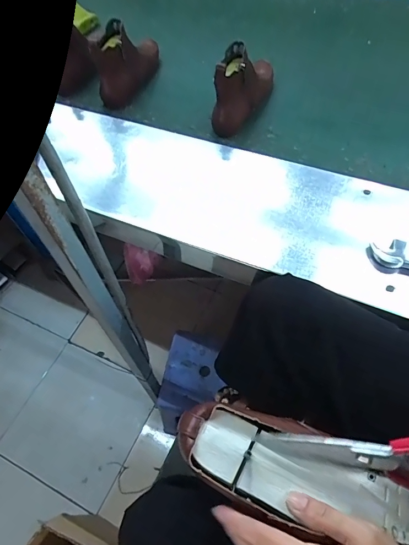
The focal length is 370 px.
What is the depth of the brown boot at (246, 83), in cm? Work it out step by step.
Opposite edges: (236, 40), (236, 134)
Real span ≈ 18.9 cm
Span in the image = 134 - 40 = 94 px
Depth = focal length · real span / span in the image = 370 · 18.9 / 94 = 74.4 cm
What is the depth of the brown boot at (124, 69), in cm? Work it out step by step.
Opposite edges: (155, 41), (101, 101)
Real span ≈ 17.9 cm
Span in the image = √((155 - 101)² + (101 - 41)²) = 81 px
Depth = focal length · real span / span in the image = 370 · 17.9 / 81 = 81.8 cm
